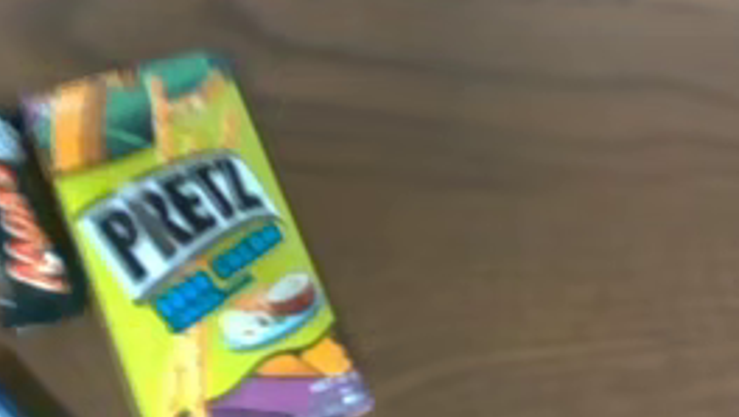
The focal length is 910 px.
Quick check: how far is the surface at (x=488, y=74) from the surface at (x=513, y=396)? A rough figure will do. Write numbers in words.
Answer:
one hundred forty-two millimetres
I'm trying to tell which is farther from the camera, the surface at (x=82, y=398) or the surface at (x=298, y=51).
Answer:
the surface at (x=298, y=51)
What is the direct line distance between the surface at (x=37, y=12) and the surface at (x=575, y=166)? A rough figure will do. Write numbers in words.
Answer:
two hundred thirty-eight millimetres
